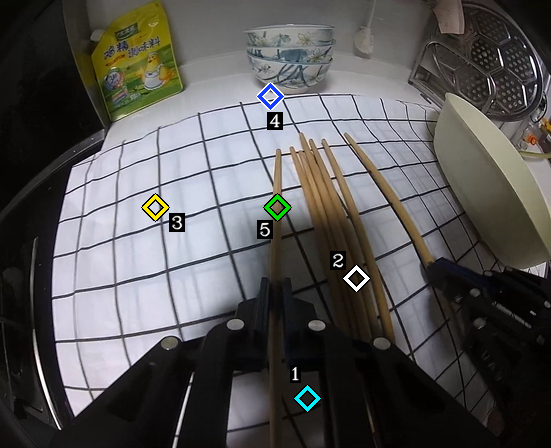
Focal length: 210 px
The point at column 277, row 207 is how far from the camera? 158 mm
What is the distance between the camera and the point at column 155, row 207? 154 mm
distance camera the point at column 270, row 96 248 mm
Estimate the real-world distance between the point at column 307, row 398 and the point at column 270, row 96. 325 mm
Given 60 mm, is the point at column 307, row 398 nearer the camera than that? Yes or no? no
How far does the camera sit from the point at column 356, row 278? 133 mm
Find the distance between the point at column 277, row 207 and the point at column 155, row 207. 101 mm
